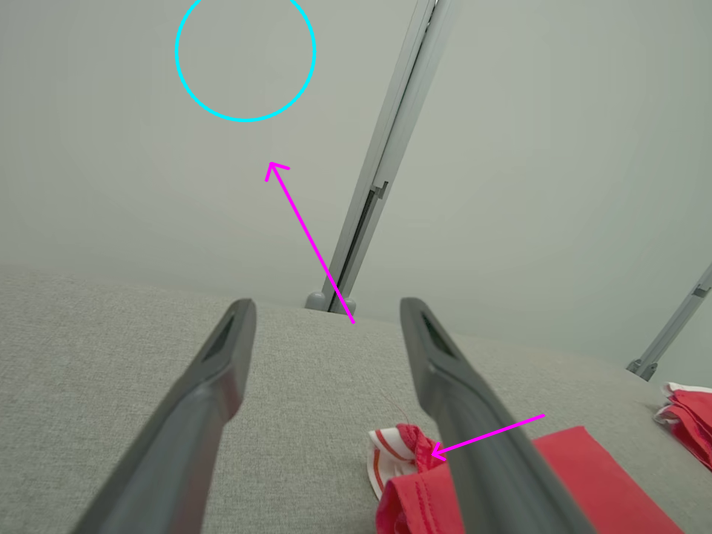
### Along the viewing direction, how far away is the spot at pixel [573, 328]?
about 97.0 centimeters

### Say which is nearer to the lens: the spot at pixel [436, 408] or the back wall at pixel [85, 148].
the spot at pixel [436, 408]

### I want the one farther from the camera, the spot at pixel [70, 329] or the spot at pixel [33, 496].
the spot at pixel [70, 329]

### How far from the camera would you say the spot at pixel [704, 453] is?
about 37.6 centimeters

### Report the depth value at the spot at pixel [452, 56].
about 64.5 centimeters

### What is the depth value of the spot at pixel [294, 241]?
about 69.2 centimeters

